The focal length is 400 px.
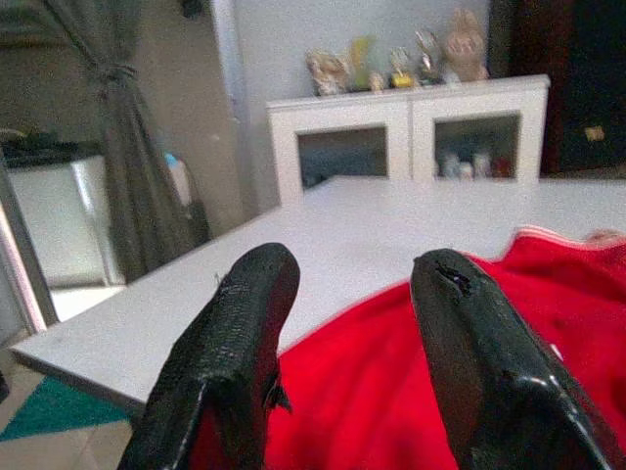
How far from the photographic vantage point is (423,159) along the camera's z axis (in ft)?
3.519

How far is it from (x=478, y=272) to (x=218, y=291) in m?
0.051

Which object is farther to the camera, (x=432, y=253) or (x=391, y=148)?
(x=391, y=148)

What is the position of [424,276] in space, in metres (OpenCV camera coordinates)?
(0.025, 0.009, 0.090)

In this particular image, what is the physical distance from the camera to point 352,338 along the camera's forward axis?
0.283m

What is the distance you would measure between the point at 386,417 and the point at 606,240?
369 millimetres

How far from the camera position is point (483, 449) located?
0.065 m

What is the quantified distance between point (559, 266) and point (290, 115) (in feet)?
2.686

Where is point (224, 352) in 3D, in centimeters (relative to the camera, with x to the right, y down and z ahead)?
(-1.4, 1.8, 6.1)

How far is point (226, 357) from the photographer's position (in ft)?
0.199

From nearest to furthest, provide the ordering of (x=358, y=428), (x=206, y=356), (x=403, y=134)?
1. (x=206, y=356)
2. (x=358, y=428)
3. (x=403, y=134)

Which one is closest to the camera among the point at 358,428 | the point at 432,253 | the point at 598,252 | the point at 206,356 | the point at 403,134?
the point at 206,356

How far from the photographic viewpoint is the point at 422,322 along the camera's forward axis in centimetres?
9.7

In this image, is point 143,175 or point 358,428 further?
point 143,175

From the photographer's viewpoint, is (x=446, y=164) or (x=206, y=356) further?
(x=446, y=164)

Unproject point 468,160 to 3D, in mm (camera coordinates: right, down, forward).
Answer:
(467, -236, 1203)

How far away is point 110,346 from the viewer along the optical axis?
335mm

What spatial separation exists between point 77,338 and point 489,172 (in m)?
1.163

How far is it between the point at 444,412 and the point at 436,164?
1194 millimetres

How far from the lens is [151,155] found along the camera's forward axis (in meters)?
1.261

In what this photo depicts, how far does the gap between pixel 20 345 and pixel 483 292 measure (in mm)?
407

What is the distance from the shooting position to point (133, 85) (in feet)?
3.970

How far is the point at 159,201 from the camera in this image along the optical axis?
1298 millimetres
